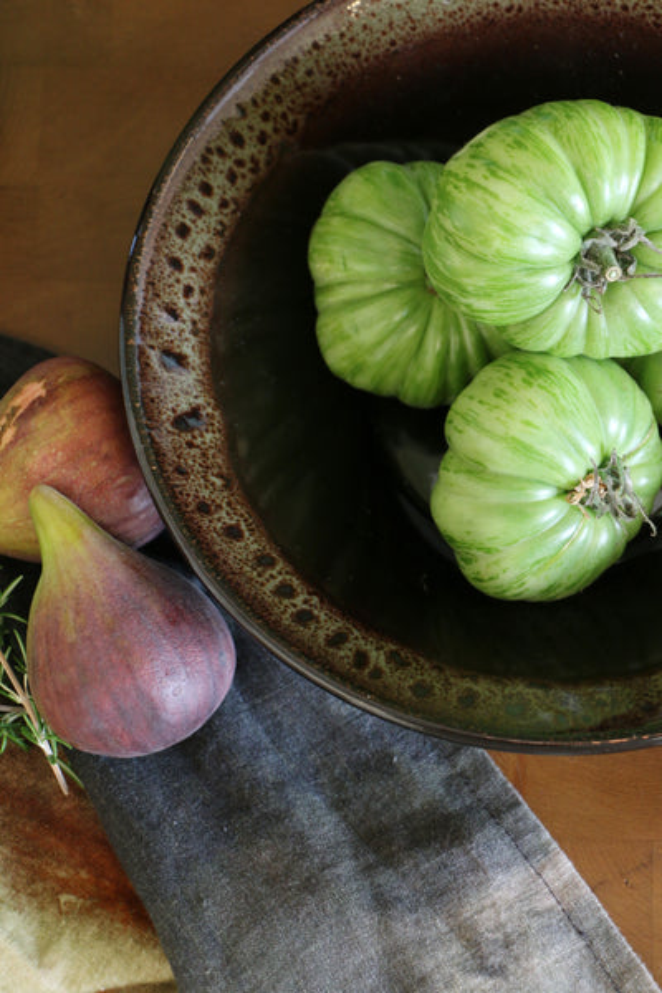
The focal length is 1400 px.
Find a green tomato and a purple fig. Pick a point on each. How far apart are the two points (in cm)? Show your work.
Green tomato: pixel (389, 292), depth ~ 35.2 cm
Purple fig: pixel (119, 639), depth ~ 34.2 cm
Difference in the image plane ~ 10.9 cm
Depth difference = 35.2 - 34.2 = 1.0 cm
Distance = sqrt(difference in the image plane**2 + depth difference**2) = sqrt(10.9**2 + 1.0**2) = 10.9 cm
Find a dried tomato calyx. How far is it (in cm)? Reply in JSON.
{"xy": [609, 492], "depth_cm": 32.7}
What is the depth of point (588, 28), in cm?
34.9
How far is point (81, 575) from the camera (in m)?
0.34
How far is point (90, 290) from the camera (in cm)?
39.6
